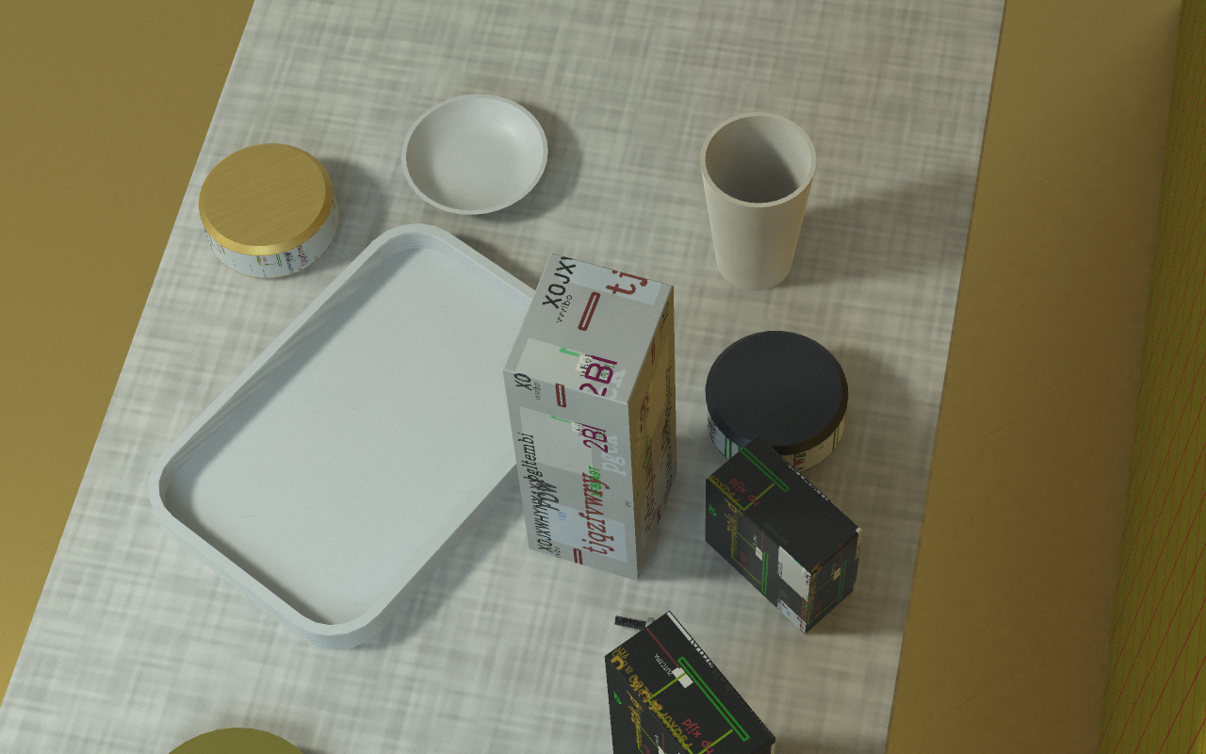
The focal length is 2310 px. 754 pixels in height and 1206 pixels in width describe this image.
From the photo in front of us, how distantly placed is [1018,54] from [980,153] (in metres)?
0.971

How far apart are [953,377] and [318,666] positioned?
1047 mm

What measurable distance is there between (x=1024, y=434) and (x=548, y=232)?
86.1cm

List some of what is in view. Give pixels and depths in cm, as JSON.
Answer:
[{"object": "cup", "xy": [757, 174], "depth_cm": 142.5}]

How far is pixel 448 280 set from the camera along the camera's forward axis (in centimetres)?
145.6

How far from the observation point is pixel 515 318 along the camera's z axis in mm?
1441

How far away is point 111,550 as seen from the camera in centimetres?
137.4

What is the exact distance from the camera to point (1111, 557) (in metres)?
2.136

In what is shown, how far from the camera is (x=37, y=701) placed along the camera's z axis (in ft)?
4.358

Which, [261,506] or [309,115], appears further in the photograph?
[309,115]

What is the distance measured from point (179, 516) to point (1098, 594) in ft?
3.372

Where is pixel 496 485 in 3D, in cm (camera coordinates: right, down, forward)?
(-6.3, 6.4, 136.3)

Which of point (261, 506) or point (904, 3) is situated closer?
point (261, 506)

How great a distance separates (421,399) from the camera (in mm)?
1415

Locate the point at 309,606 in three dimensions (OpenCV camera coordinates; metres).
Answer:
(-0.171, 0.134, 1.349)

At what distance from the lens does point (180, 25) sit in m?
2.484

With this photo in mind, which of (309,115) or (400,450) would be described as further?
(309,115)

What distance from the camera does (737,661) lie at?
52.17 inches
